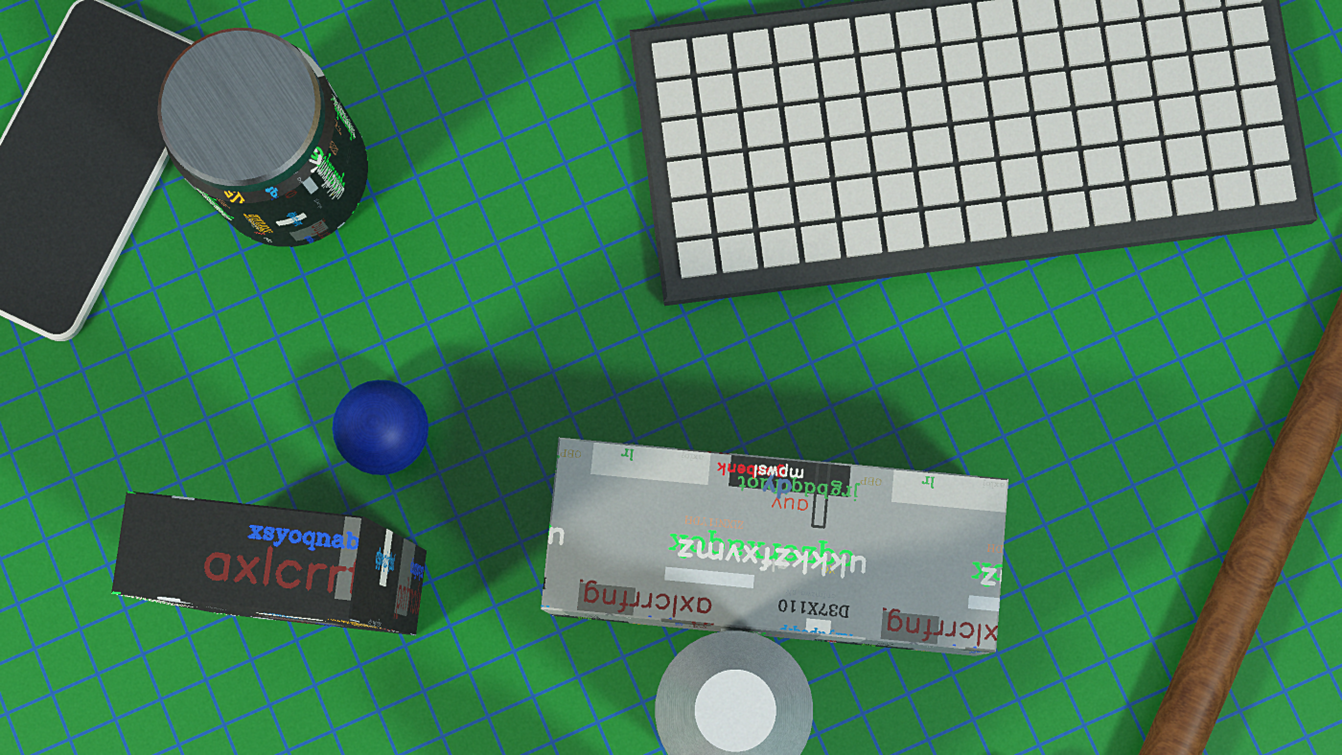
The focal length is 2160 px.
the box at pixel [775, 547] distance to camera: 908 millimetres
estimated depth of the ball at pixel [380, 427]: 951 millimetres
the keyboard at pixel [960, 136] range from camera: 992 millimetres
the spot at pixel [931, 513] camera depth: 909 millimetres
sensor-to-spot at pixel [815, 50] distance: 1003 millimetres
the spot at pixel [76, 123] camera distance: 1010 millimetres
d(the box at pixel [775, 547], the keyboard at pixel [960, 136]): 219 millimetres
